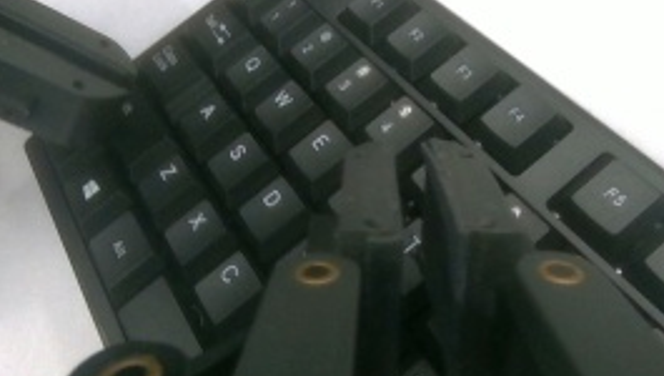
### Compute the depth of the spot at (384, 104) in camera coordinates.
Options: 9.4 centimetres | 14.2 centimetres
14.2 centimetres

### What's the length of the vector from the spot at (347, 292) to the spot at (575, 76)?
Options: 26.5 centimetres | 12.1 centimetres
12.1 centimetres

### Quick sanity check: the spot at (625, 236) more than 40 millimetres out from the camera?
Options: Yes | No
Yes

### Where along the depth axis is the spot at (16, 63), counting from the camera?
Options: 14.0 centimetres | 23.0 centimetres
14.0 centimetres

